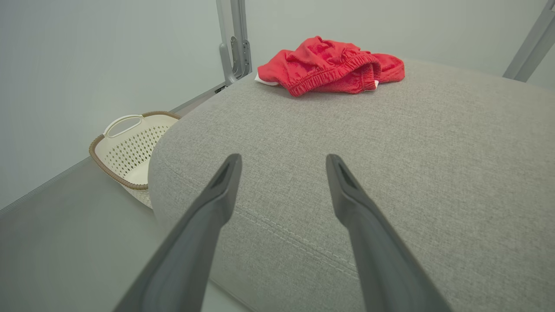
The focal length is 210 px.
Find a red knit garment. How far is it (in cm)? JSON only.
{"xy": [328, 66], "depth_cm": 26.2}
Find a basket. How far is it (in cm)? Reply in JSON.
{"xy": [120, 152], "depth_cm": 55.6}
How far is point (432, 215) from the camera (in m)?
0.170
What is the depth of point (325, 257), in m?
0.167
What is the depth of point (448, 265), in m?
0.147
